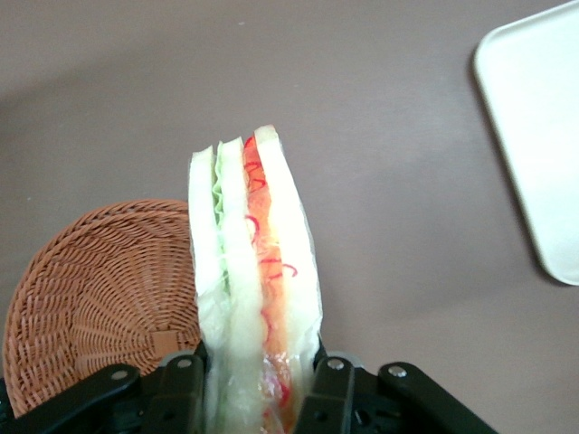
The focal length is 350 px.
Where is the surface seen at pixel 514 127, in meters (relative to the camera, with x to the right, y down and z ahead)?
(0.223, -0.094, 0.350)

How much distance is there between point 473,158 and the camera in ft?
1.17

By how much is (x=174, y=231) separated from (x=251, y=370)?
0.25 m

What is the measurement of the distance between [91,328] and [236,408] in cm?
31.6

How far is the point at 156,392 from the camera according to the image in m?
0.10

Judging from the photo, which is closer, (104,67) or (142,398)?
(142,398)

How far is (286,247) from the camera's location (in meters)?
0.14

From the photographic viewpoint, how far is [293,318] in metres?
0.13

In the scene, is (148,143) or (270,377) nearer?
(270,377)

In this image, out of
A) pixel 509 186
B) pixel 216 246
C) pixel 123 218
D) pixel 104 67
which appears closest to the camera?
pixel 216 246

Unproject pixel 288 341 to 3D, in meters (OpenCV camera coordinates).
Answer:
(-0.001, 0.043, 0.125)

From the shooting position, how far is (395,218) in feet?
1.18

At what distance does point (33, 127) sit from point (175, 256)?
0.716ft

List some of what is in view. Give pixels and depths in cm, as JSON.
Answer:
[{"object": "sandwich", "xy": [255, 280], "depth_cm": 13.6}, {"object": "tray", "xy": [539, 136], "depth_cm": 34.9}, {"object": "basket", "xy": [99, 298], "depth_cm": 36.1}]

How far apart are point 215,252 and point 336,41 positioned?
30.5 cm

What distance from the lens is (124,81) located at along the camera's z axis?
377 millimetres

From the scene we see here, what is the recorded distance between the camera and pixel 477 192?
0.35 meters

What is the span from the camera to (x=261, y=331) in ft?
0.41
